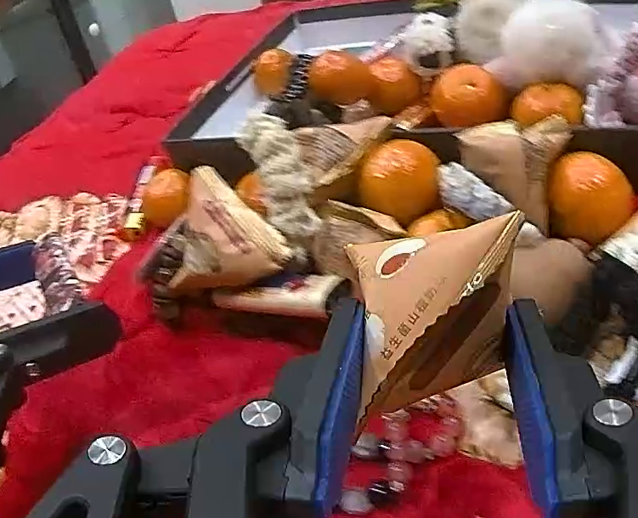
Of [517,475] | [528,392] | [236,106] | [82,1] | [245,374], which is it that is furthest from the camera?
[82,1]

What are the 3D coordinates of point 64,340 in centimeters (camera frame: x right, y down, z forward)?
(-8.4, 2.9, 15.7)

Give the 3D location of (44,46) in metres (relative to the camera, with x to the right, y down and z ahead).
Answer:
(-1.048, -0.708, 1.620)

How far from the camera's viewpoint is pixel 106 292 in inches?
11.25

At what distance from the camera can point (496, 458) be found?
0.528 ft

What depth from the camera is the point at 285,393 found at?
0.307 feet

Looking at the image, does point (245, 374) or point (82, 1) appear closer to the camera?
point (245, 374)

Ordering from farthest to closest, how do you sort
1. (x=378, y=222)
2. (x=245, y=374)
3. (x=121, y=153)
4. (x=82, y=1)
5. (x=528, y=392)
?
(x=82, y=1) > (x=121, y=153) > (x=245, y=374) > (x=378, y=222) > (x=528, y=392)

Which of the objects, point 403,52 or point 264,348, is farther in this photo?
point 403,52

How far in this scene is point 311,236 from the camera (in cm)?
21.1

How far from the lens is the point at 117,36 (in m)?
1.94

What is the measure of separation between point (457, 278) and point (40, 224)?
0.37 meters

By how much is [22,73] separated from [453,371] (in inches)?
76.30

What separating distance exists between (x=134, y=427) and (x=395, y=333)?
159mm

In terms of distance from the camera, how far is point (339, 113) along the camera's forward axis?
1.004 feet

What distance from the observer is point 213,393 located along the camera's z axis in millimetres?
218

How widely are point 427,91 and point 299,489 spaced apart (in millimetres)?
281

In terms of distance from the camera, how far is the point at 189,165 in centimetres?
32.0

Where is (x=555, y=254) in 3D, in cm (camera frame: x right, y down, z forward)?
(8.8, 0.0, 18.2)

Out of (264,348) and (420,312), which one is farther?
(264,348)

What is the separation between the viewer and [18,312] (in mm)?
301

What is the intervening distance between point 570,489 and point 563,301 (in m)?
0.12

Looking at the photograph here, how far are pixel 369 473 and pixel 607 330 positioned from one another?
101 mm
